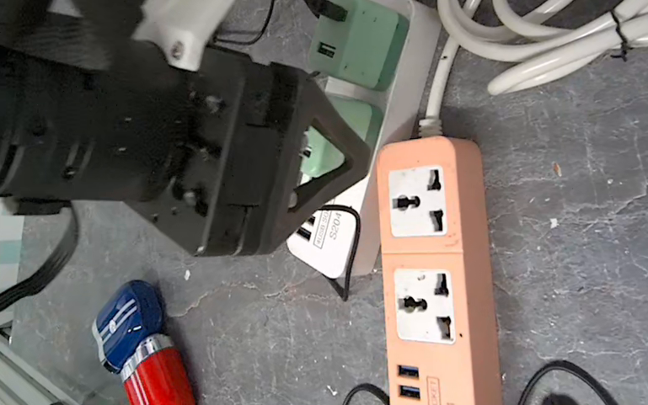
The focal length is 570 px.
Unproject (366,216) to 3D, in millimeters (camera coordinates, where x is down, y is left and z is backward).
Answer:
(6, -25, -334)

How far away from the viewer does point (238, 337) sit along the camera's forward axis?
438 millimetres

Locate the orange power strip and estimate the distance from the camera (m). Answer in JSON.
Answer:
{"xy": [441, 310], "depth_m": 0.294}

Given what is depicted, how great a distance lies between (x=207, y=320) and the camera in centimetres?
46.3

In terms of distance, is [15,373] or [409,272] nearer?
[409,272]

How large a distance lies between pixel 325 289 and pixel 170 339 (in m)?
0.17

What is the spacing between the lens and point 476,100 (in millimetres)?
313

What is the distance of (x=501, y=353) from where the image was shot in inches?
12.00

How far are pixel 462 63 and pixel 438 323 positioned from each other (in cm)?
13.5

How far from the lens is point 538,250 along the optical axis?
292 mm

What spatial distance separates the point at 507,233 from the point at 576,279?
0.128 feet

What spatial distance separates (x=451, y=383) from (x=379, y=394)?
0.07 metres

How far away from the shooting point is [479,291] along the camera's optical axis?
297 millimetres

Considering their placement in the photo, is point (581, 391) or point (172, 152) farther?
point (581, 391)

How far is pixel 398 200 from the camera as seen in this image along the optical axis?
31.4 cm

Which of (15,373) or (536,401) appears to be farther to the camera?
(15,373)

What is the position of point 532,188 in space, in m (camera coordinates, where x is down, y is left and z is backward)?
(-0.009, -0.107, -0.294)

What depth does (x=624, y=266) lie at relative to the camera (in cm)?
26.6
